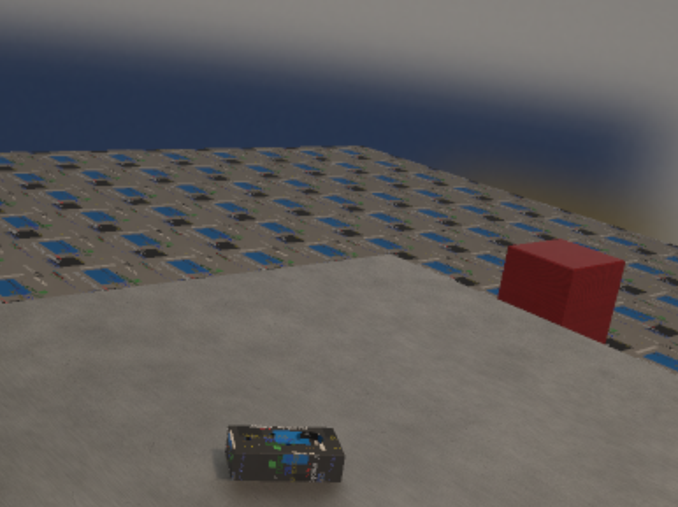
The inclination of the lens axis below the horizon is 16°.
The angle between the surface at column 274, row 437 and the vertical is 90°.
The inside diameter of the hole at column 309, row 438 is 0.9 inches.
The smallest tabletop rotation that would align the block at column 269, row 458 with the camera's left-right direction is 13°.
